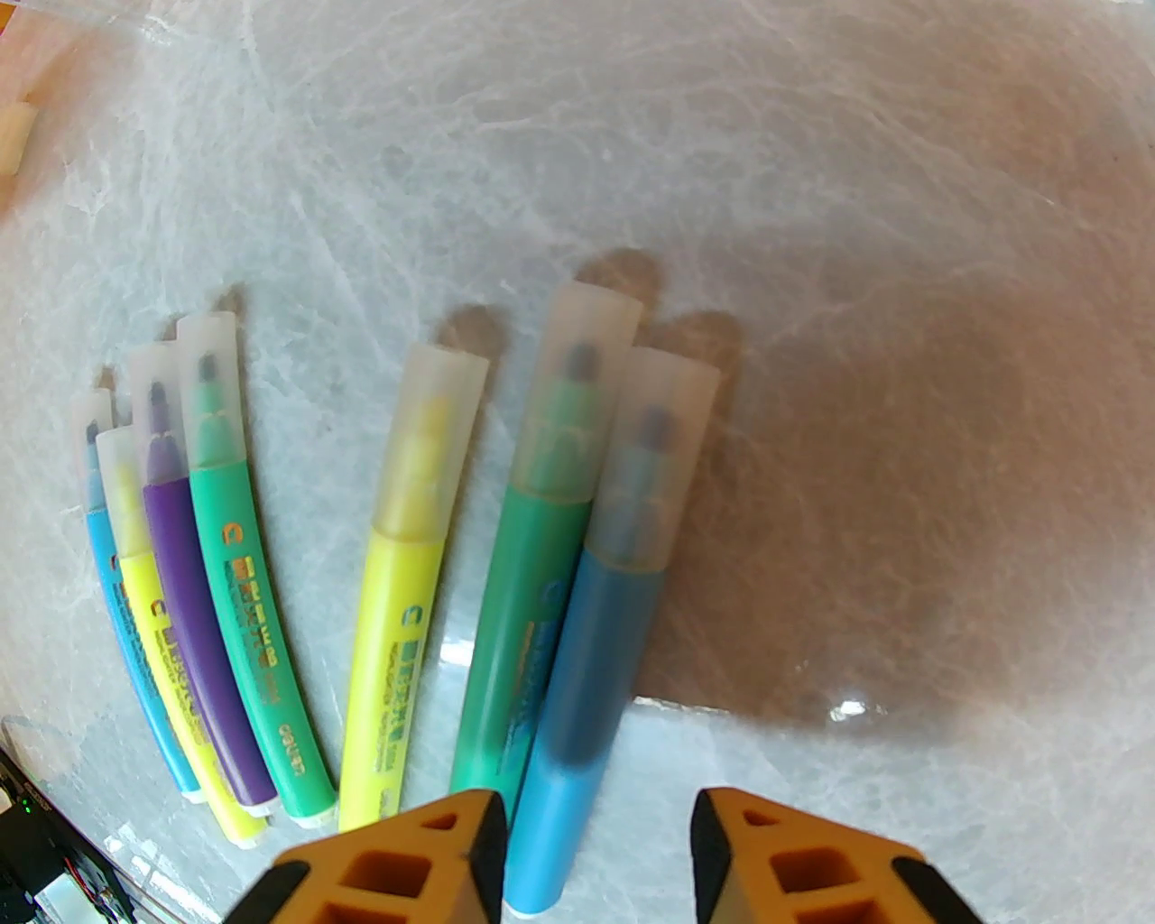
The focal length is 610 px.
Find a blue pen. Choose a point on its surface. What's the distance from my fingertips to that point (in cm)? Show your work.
Where the fingertips would meet: at (598, 797), depth ≈ 9.0 cm
Blue pen: at (668, 392), depth ≈ 9.9 cm
Forward = object depth − fingertip depth = 9.9 − 9.0 = 0.9 cm
Right of the fingertips ≈ 1.2 cm
Down from the fingertips ≈ -6.6 cm
Distance = √(forward² + right² + down²) = √(0.9² + 1.2² + (-6.6)²) = 6.8 cm
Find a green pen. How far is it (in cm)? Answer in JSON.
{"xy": [206, 338], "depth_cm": 11.6}
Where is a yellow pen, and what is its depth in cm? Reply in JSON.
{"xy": [443, 383], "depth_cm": 10.4}
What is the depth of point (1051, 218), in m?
0.08
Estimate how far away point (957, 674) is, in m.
0.10
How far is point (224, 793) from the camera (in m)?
0.14
